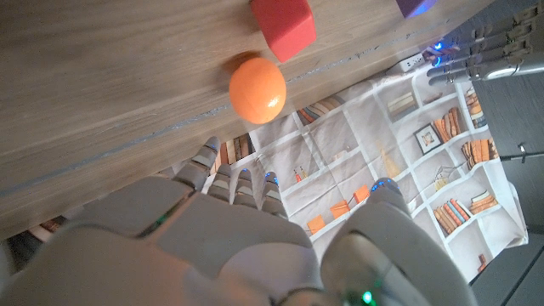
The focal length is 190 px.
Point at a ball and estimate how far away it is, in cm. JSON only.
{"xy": [257, 88], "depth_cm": 21.4}
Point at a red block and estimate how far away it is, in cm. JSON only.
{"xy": [283, 24], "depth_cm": 15.1}
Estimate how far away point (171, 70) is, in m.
0.189
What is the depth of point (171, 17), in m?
0.139
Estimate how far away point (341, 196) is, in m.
0.641
